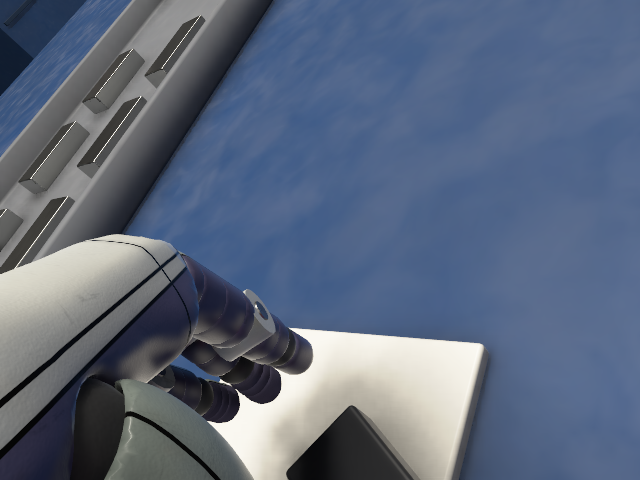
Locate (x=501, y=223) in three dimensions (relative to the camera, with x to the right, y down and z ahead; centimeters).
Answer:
(7.9, -0.7, 24.6)

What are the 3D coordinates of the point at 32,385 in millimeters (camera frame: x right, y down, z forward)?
(-34, 17, 67)

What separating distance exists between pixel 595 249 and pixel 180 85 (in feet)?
1.332

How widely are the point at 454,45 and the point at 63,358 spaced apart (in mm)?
333

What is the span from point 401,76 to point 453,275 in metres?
0.174

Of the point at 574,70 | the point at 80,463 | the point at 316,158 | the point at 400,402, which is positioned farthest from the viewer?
the point at 316,158

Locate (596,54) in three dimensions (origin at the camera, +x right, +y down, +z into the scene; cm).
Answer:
(13.5, -9.1, 27.6)

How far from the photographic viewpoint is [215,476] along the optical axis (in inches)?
3.18

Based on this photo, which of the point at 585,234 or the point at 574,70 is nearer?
the point at 585,234

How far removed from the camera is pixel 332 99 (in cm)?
40.2

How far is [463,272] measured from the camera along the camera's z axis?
24.2cm

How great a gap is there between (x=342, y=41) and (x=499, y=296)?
296mm

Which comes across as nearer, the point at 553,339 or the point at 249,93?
the point at 553,339

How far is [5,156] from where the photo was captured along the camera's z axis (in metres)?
0.709

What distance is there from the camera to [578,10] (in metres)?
0.305

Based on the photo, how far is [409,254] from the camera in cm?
26.6

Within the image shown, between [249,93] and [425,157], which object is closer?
[425,157]

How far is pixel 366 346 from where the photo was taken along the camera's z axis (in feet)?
0.776

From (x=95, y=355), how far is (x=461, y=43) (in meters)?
0.325

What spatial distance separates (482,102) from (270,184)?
0.481ft

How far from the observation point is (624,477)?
0.163m

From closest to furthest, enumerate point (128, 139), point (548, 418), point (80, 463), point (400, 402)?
point (80, 463)
point (548, 418)
point (400, 402)
point (128, 139)

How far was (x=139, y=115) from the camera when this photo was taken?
0.485 metres
